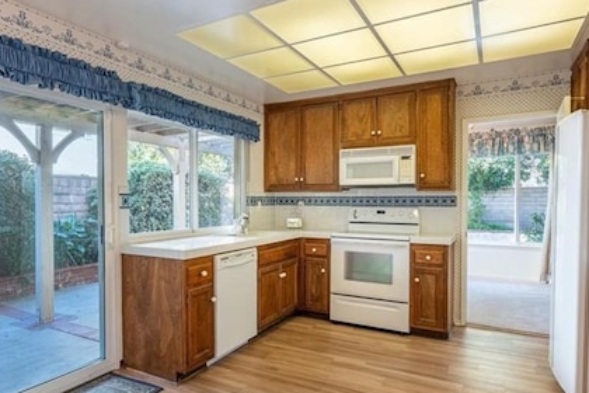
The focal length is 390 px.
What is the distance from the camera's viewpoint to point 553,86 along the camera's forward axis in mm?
3905

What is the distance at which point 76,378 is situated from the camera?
2465mm

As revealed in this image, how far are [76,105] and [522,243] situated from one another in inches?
268

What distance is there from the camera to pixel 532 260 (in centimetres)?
660

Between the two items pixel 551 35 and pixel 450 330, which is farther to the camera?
pixel 450 330

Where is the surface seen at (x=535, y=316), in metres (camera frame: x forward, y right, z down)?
(4.53, 2.54, 1.29)

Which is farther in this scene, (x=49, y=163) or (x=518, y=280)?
(x=518, y=280)

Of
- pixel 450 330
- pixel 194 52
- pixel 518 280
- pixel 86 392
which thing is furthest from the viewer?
pixel 518 280

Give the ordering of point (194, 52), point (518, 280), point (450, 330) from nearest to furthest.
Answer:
point (194, 52), point (450, 330), point (518, 280)

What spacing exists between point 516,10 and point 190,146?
2.67m

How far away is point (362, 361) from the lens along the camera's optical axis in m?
3.11

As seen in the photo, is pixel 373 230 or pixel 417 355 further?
pixel 373 230

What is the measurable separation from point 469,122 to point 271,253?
236 cm

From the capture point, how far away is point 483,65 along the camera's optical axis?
3.63 meters

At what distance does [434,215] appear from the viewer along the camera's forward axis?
4.24m

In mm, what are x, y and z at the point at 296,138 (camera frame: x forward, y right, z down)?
(4533, -2, -654)

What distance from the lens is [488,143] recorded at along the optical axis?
699 centimetres

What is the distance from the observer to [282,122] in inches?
181

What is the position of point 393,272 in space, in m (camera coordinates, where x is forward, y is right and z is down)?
(3.83, 0.90, 0.73)

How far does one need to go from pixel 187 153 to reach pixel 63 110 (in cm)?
130

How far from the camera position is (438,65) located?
142 inches

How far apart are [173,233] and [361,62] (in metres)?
2.20

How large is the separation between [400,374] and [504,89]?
9.30 ft
